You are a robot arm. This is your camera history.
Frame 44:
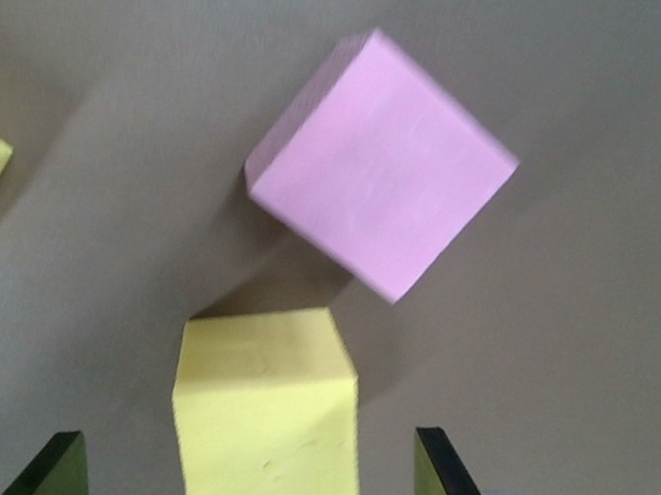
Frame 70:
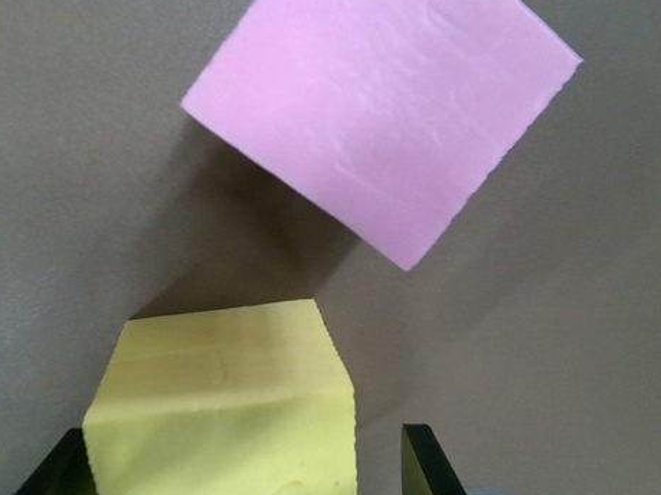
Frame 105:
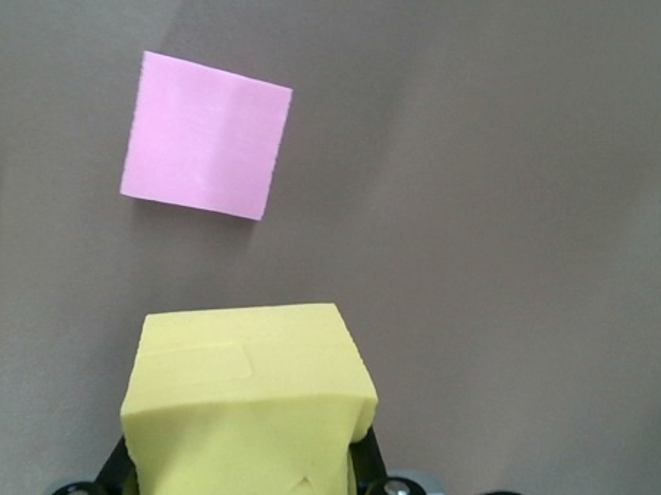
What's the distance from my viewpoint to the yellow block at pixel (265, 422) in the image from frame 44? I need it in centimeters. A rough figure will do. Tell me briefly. About 19 cm from the camera.
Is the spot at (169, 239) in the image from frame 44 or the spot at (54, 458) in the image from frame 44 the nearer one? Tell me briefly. The spot at (54, 458) in the image from frame 44 is nearer the lens.
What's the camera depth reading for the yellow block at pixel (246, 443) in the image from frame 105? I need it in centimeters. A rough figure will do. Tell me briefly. I'd estimate 13 cm.
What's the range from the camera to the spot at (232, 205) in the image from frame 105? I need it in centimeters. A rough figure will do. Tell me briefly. Its depth is about 24 cm.
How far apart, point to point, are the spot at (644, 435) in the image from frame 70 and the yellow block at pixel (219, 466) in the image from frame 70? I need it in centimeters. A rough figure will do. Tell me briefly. Around 18 cm, point to point.
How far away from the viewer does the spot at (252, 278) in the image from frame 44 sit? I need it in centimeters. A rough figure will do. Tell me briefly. Approximately 23 cm.
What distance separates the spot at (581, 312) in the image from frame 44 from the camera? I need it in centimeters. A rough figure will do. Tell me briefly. I'd estimate 27 cm.
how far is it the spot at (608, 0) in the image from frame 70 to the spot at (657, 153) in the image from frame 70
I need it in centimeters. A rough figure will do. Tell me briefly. Straight line: 5 cm.
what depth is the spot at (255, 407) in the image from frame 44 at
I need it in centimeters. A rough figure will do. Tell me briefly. 18 cm, roughly.
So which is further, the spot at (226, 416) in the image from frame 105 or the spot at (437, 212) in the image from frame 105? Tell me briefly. The spot at (437, 212) in the image from frame 105, I'd say.
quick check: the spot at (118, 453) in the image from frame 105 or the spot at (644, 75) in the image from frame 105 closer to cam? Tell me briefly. The spot at (118, 453) in the image from frame 105 is closer to the camera.
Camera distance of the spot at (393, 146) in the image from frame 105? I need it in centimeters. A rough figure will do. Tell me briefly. About 31 cm.
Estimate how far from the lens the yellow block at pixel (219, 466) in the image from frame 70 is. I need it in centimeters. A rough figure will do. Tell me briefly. The depth is 12 cm.
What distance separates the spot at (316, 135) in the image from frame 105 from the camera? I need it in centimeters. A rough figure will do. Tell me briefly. Maybe 30 cm.
